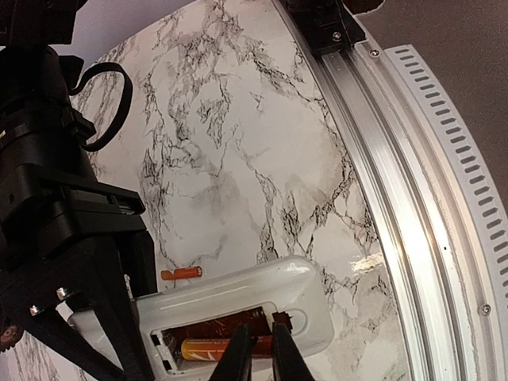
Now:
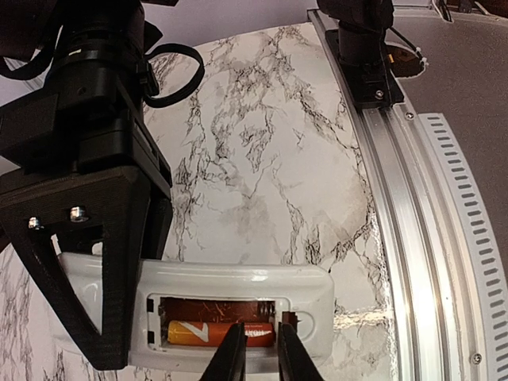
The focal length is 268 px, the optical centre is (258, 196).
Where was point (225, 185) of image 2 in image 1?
[191, 168]
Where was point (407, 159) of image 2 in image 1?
[379, 100]
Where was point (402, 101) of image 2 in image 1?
[363, 38]
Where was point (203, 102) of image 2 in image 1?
[157, 86]
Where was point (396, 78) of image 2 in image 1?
[354, 16]
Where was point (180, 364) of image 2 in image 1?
moved
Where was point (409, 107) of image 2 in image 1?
[372, 44]
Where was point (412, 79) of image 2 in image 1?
[372, 13]
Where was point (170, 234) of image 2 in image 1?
[150, 232]
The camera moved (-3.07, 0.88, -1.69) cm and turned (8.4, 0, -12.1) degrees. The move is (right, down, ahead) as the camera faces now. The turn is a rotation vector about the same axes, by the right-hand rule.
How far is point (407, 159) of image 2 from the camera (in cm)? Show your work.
Match in image 1: (379, 100)
Lens distortion: too large to triangulate
Depth ≈ 26.2 cm
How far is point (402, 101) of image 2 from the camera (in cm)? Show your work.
Match in image 1: (363, 38)
Lens distortion: too large to triangulate
Depth ≈ 29.5 cm
